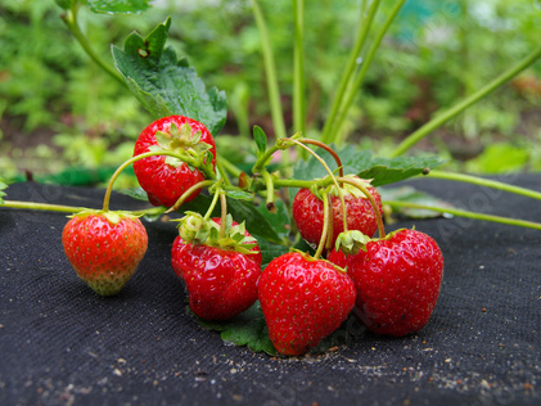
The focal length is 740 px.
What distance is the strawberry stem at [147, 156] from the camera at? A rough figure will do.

about 256 millimeters

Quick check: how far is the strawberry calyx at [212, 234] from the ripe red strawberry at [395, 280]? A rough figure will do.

about 66 millimeters

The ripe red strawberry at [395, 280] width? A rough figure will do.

about 38 millimeters

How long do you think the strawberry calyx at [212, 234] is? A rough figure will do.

about 29 millimeters

